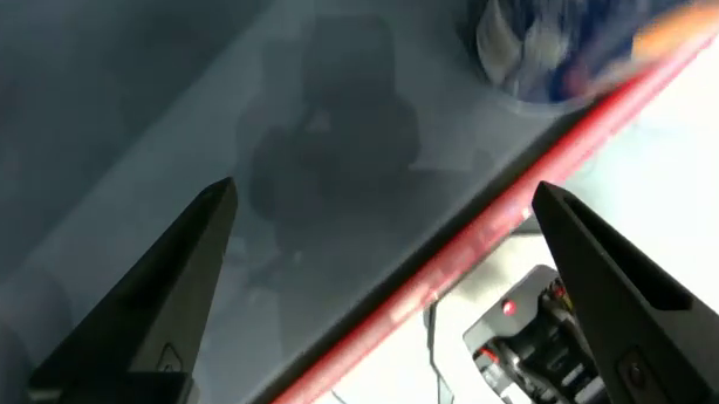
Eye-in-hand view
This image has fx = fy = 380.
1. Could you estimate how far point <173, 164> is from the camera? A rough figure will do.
It's roughly 0.20 meters from the lens.
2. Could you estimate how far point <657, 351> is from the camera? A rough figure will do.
It's roughly 0.07 meters from the lens.
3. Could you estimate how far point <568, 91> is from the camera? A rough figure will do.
It's roughly 0.15 meters from the lens.
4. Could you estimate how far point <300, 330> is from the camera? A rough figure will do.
It's roughly 0.18 meters from the lens.
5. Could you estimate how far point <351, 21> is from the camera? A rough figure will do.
It's roughly 0.19 meters from the lens.
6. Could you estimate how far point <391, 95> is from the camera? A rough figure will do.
It's roughly 0.18 meters from the lens.
